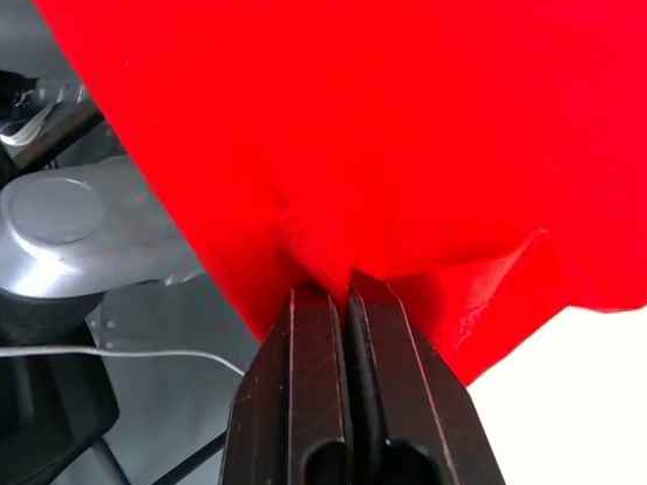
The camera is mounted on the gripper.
Q: Next: the surface at (x=46, y=189) or the surface at (x=284, y=161), which is closer to the camera?
A: The surface at (x=284, y=161)
Q: Depth to the surface at (x=478, y=196), please.
A: Approx. 11.8 cm
Q: Hey, which is nearer the camera, the surface at (x=474, y=417) or the surface at (x=467, y=240)?
A: The surface at (x=474, y=417)
Q: Taking depth into account, what's the distance between the surface at (x=467, y=240) and the surface at (x=478, y=196)?
A: Approx. 1.4 cm
Q: Measure the surface at (x=238, y=98) to the surface at (x=474, y=417), straight line.
A: Approx. 9.3 cm
Q: What's the depth of the surface at (x=108, y=455) in this frame?
A: Approx. 79.6 cm
Q: Could you estimate how far the surface at (x=238, y=98) is from the camera?
A: Approx. 11.9 cm
